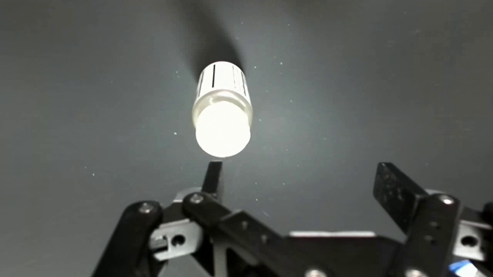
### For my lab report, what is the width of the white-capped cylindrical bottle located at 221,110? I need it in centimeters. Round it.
approx. 5cm

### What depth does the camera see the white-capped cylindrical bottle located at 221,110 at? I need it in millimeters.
approx. 202mm

